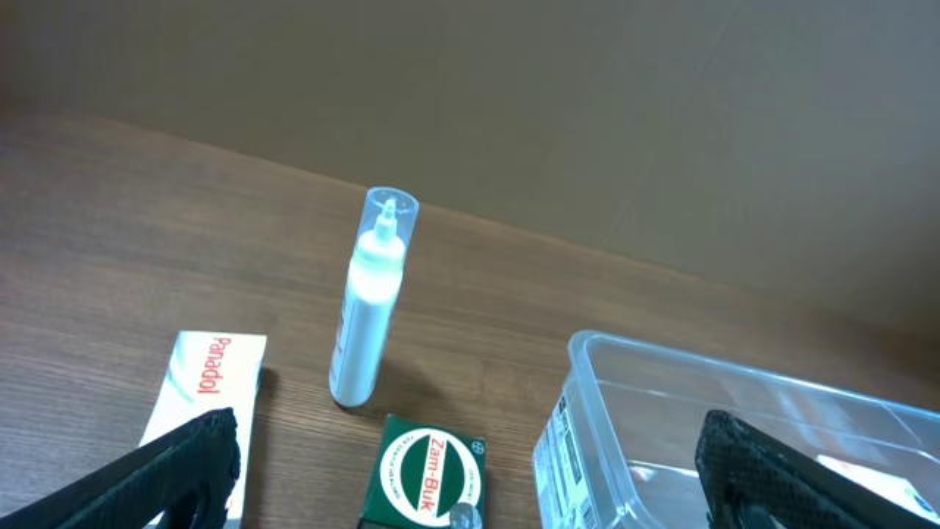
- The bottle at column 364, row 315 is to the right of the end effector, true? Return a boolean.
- false
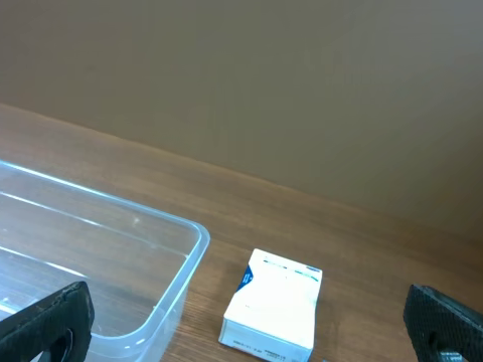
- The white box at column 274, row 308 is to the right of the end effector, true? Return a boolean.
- true
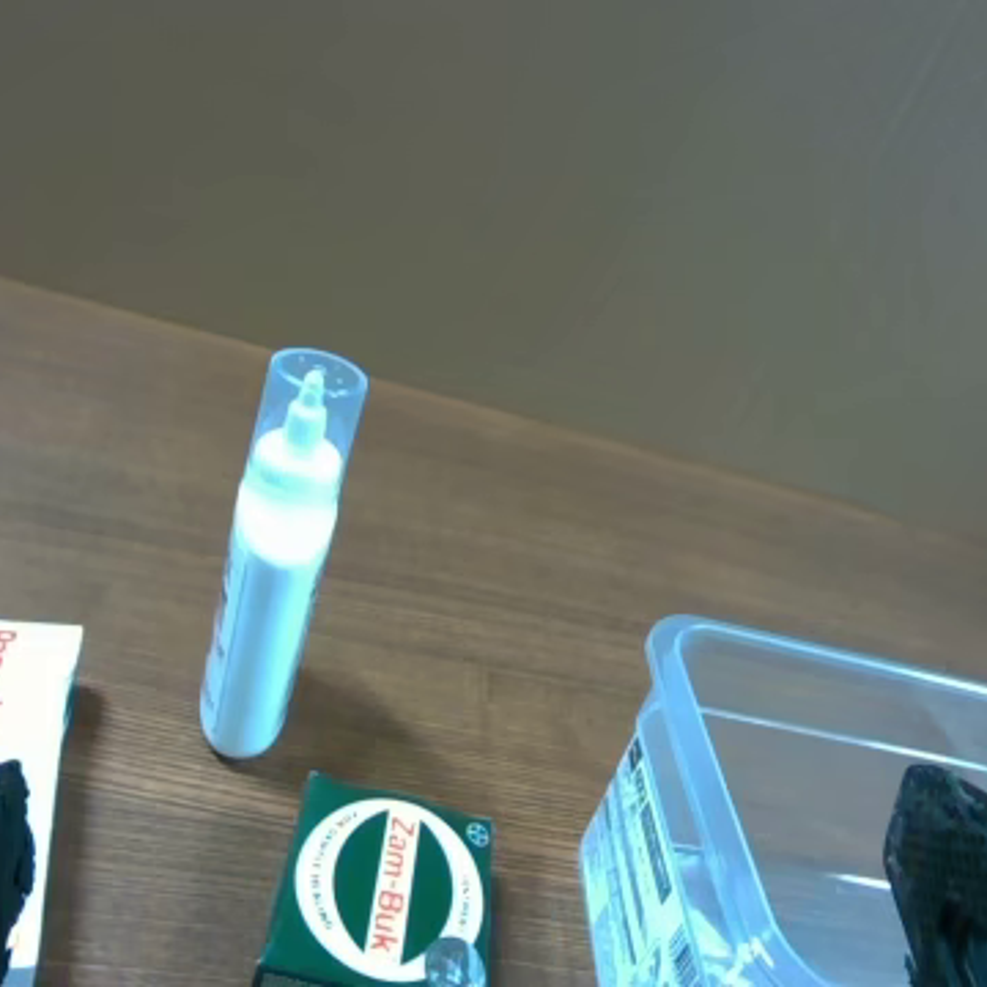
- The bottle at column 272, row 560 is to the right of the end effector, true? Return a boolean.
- false
